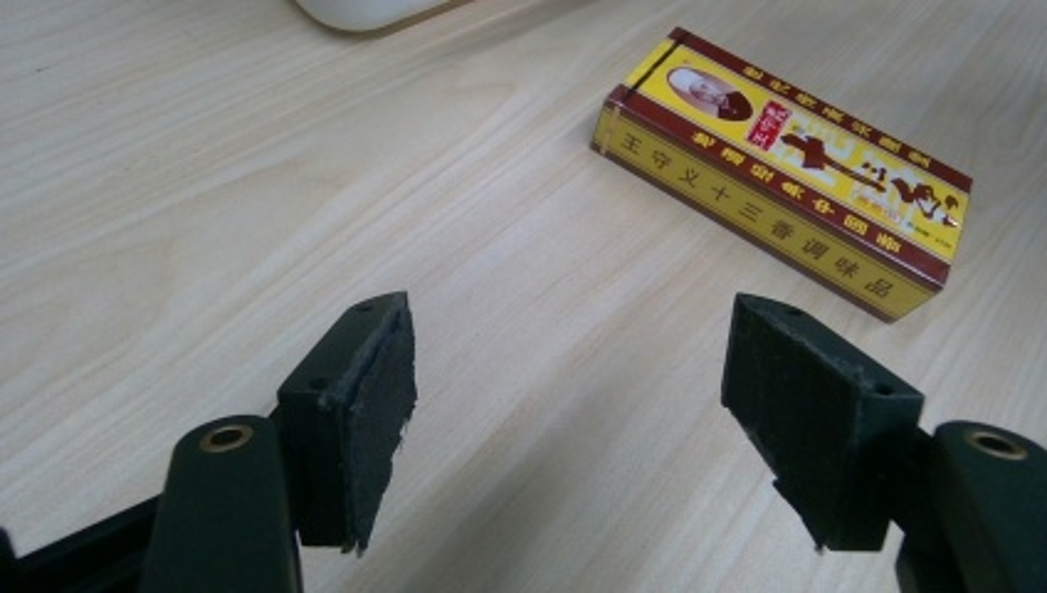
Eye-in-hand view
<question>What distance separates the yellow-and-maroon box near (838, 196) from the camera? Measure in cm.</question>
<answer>16.7</answer>
